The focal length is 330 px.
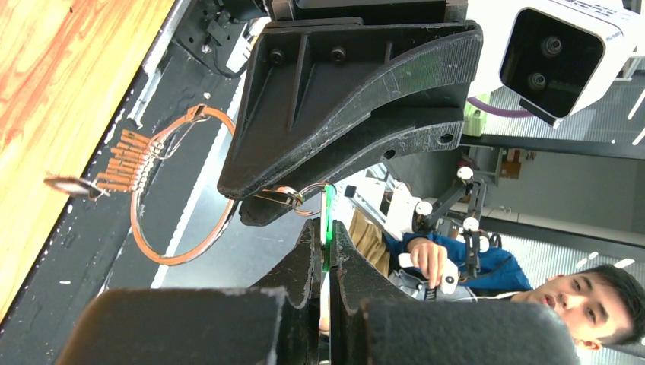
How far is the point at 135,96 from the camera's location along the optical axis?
34.0cm

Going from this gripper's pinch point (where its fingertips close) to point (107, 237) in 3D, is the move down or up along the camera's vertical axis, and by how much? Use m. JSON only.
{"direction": "down", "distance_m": 0.036}

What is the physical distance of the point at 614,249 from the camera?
3.437 m

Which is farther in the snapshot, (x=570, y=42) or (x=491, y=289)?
(x=491, y=289)

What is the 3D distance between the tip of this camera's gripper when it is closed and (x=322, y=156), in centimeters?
3.3

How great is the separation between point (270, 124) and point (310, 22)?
0.053 m

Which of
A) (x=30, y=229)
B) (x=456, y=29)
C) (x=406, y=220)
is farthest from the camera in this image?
(x=406, y=220)

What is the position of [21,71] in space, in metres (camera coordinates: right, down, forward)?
(-0.248, -0.092, 0.263)

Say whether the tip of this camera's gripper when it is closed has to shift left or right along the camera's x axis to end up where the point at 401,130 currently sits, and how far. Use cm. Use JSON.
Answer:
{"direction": "right", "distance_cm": 3.8}

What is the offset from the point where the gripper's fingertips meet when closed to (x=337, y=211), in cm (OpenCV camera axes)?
(2.1, 4.2, 59.4)

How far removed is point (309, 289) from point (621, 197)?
473.9cm

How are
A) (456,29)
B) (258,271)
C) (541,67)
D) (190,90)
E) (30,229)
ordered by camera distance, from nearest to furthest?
1. (456,29)
2. (541,67)
3. (30,229)
4. (190,90)
5. (258,271)

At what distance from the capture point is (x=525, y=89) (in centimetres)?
16.3

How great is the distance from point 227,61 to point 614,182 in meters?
4.591

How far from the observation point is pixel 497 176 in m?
4.231

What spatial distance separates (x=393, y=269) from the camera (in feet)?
3.514

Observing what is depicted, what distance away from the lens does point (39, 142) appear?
0.279 m

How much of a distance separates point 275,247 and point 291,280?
51.5 cm

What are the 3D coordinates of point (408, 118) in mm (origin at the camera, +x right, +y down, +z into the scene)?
(41, -34, 167)

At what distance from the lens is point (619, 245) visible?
3.428 m

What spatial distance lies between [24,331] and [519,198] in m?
4.590

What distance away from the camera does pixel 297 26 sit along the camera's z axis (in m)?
0.149

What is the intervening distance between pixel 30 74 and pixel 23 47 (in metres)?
0.021

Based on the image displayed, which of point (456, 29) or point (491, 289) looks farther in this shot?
point (491, 289)

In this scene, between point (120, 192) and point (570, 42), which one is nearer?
point (570, 42)

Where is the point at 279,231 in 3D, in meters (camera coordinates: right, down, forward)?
(-0.086, 0.081, 0.582)

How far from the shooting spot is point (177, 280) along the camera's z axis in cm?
41.5
